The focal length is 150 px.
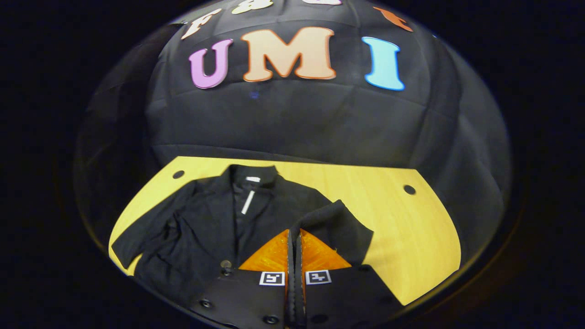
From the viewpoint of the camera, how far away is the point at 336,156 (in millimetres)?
608

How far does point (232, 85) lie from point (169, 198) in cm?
55.4

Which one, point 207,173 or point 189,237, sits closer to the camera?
point 189,237

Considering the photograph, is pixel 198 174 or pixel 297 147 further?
pixel 297 147

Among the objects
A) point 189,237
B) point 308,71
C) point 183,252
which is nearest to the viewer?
point 183,252

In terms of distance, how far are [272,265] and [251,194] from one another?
1.018ft

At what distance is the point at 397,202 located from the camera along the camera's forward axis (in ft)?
1.145

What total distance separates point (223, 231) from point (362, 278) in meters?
0.284

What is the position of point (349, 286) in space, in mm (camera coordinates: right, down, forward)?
(31, 63, 53)

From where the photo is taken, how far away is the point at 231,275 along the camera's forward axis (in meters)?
0.064

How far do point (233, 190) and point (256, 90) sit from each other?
460mm

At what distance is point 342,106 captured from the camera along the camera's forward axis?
48.6cm

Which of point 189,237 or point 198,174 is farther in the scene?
point 198,174

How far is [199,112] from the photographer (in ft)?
1.841

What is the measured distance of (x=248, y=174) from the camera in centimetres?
45.2

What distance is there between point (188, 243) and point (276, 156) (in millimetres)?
538

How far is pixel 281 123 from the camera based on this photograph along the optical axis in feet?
1.899

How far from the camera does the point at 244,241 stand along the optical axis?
0.849 feet

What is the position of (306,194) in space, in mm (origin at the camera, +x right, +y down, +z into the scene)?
(44, 44, 379)

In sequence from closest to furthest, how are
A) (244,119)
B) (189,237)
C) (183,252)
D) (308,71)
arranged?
(183,252) < (189,237) < (308,71) < (244,119)

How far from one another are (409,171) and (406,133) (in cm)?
17.9

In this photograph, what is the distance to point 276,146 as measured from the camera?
645 millimetres

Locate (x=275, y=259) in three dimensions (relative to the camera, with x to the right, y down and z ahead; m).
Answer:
(-0.010, 0.064, 0.091)
